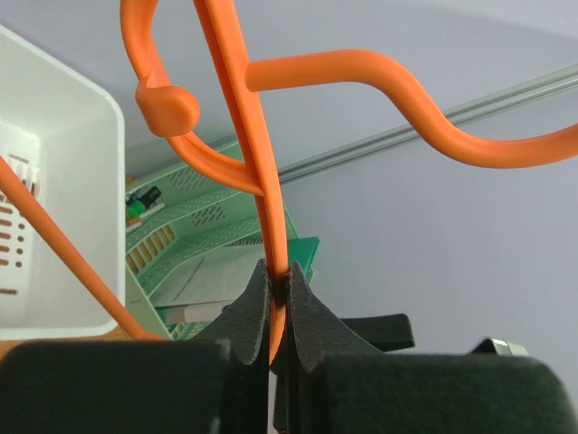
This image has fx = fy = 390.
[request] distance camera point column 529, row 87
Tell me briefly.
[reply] Its depth is about 722 mm.
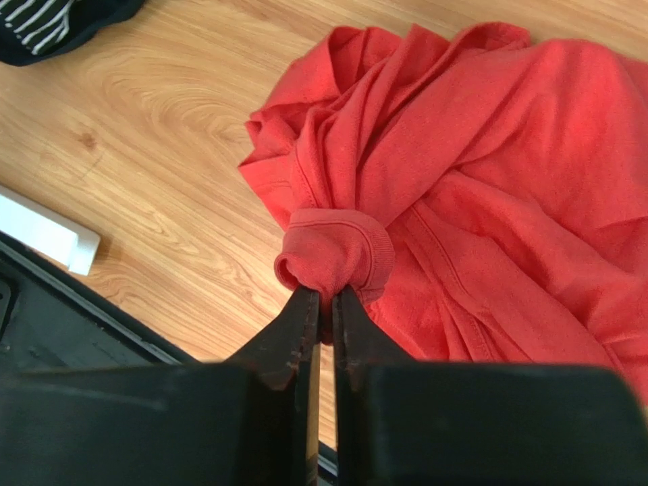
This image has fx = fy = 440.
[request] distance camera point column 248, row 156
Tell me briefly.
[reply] Its depth is about 290 mm.
